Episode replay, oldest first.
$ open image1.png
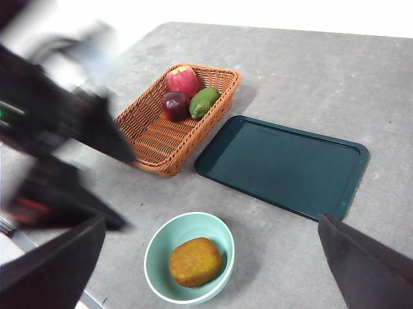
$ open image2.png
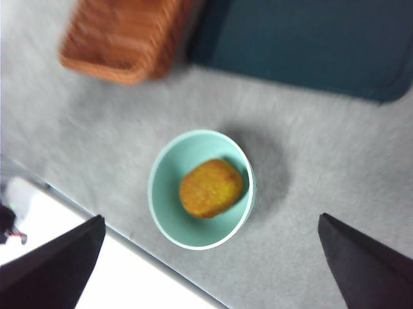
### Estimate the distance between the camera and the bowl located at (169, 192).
336 mm

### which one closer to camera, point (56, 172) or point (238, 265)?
Point (238, 265)

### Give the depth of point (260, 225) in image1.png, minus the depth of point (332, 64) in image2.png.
133 mm

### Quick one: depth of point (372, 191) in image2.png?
271 mm

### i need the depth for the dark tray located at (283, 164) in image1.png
502 mm

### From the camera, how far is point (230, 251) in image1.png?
390 mm

